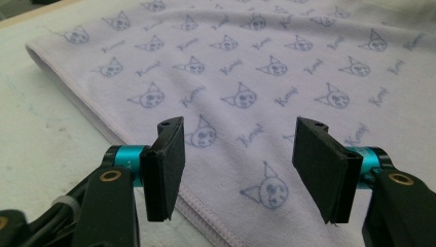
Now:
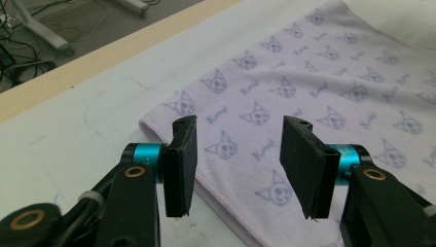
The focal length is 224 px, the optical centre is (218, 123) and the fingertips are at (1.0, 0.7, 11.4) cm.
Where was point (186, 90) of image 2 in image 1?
[83, 24]
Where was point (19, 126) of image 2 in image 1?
out of view
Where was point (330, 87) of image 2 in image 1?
[231, 21]
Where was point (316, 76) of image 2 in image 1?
[217, 12]
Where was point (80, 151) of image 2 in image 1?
out of view
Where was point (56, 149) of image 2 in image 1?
out of view
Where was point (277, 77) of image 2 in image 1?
[181, 16]
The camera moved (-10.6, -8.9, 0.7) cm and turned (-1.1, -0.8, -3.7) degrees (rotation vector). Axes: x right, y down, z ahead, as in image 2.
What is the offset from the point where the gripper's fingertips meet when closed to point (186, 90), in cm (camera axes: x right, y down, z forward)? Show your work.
In image 1: (83, 24)
Lens distortion: small
Without the rotation = (83, 24) rotated by (1.1, 0.8, 3.7) degrees = (93, 11)
Parallax in x = 93 - 186 = -93 px
Pixels from centre = 93 - 218 = -125 px
Depth = (focal length * move right - pixels from centre * move ahead) / parallax = (224 * (-10.6) - (-125) * 0.7) / (-93) = (-2374.4 - (-87.5)) / (-93) = -2286.9 / (-93) = 24.6 cm
Right of the camera = (x - centre x) * depth / focal length = (186 - 218) * 24.6 / 224 = -3.5 cm
Down from the camera = (y - centre y) * depth / focal length = (90 - 123) * 24.6 / 224 = -3.6 cm
Offset = (right, down, depth) - fingertips = (-3.5, -3.6, 24.6) - (1.0, 0.7, 11.4) = (-4.5, -4.3, 13.2) cm
Would closing now pinch that exact spot? no
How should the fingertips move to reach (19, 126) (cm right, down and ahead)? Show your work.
In image 1: out of view, so can't triangulate
Estimated depth ≈ 22.5 cm
Right of the camera ≈ -20.2 cm
Down from the camera ≈ 0.2 cm
Offset = (right, down, depth) - fingertips = (-20.2, 0.2, 22.5) - (1.0, 0.7, 11.4) = (-21.2, -0.5, 11.1) cm
Would closing now pinch that exact spot? no
